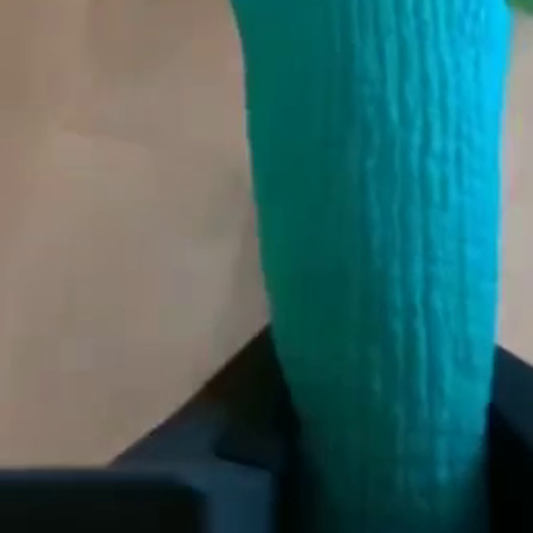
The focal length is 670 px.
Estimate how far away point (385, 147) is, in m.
0.068
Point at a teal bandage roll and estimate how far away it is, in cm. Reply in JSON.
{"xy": [379, 193], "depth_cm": 6.8}
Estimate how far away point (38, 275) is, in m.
0.127
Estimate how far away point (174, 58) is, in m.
0.139
